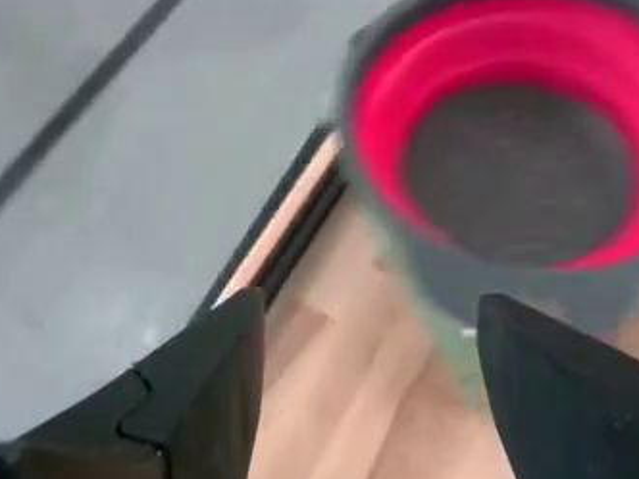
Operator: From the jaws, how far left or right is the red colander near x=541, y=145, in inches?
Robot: 5.0 right
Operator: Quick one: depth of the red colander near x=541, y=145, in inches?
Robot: 15.0
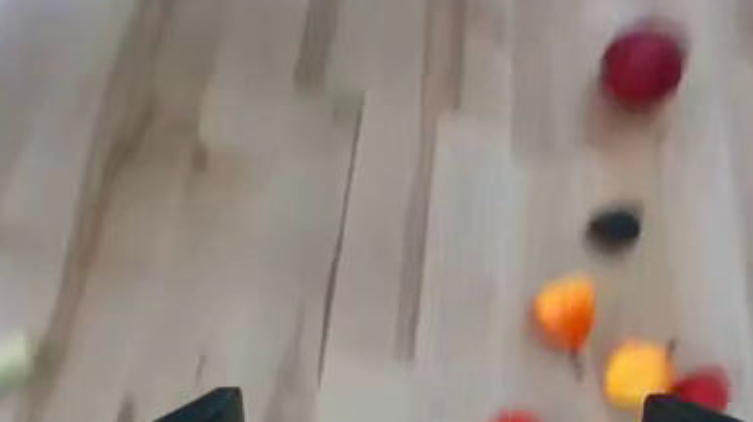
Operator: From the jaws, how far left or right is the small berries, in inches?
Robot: 2.8 right
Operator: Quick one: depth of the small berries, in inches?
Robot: 11.8
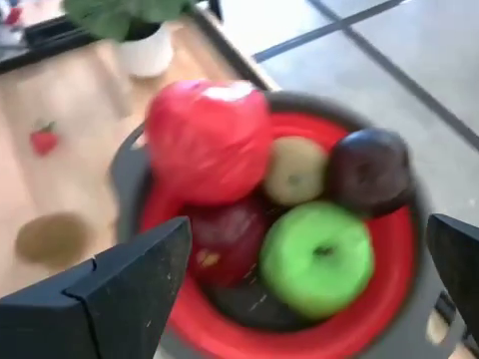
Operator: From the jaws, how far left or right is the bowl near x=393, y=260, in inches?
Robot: 2.4 right
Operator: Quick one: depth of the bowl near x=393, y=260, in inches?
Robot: 8.6
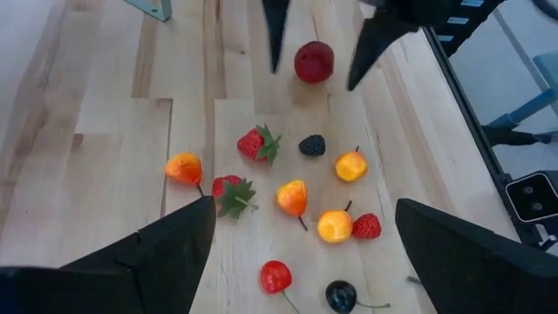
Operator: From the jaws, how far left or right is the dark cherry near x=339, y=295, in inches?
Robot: 1.4 right
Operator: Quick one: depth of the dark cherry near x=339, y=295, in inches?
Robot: 8.9
